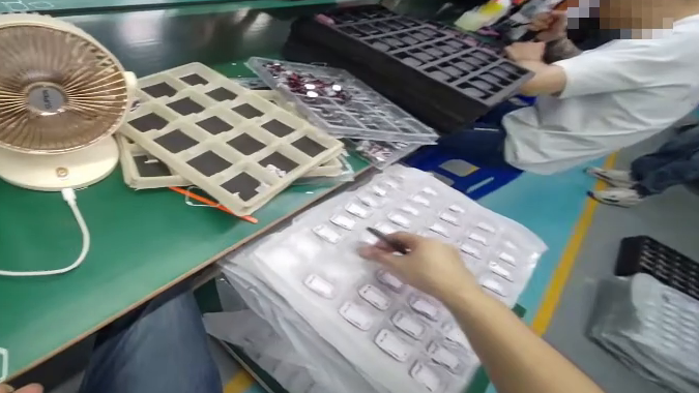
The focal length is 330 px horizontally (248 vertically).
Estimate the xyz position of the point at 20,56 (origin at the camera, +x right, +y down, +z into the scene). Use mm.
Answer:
(-270, -174, 203)

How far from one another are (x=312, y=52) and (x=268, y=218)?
575 millimetres

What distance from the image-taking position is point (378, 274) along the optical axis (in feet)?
1.902

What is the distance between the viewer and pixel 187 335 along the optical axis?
41.4 cm

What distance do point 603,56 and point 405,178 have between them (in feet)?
2.306

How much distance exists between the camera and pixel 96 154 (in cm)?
31.2

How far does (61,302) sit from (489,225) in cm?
78.9

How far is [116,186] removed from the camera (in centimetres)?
32.5

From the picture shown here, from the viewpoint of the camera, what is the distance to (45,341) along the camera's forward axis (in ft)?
0.627

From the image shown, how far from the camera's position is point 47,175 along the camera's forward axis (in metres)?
0.263

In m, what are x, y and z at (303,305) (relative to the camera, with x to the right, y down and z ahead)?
(-0.056, 0.194, 0.469)

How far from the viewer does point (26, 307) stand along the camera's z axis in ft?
0.641

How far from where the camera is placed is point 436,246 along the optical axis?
0.509 metres

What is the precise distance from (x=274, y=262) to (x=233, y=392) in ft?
2.402

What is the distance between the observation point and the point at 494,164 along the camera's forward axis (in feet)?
5.735

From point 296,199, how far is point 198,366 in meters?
0.334

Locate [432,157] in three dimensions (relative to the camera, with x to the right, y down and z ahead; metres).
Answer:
(0.291, -0.214, 1.697)

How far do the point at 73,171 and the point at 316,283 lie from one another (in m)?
0.386
